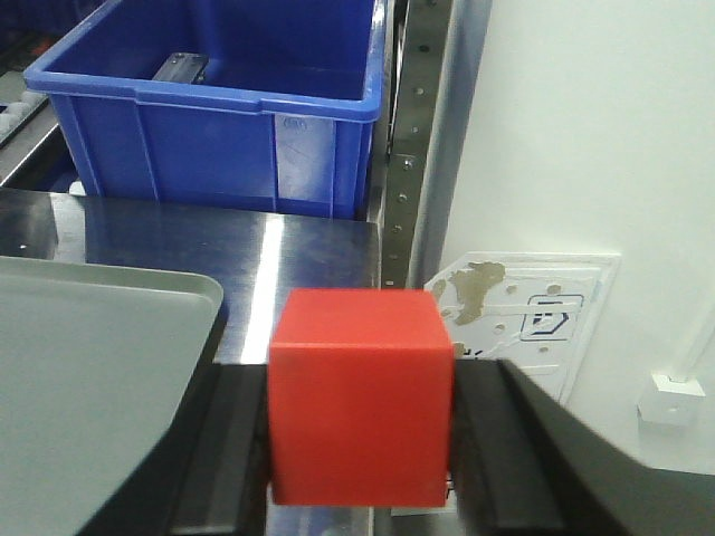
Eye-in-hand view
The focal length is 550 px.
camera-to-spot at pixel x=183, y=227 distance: 577 mm.
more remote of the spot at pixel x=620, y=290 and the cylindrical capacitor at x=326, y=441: Cylindrical capacitor not visible.
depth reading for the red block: 99 mm.
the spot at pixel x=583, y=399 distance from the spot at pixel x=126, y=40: 974 mm.
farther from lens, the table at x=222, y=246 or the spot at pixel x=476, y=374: The table at x=222, y=246.
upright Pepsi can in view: No.
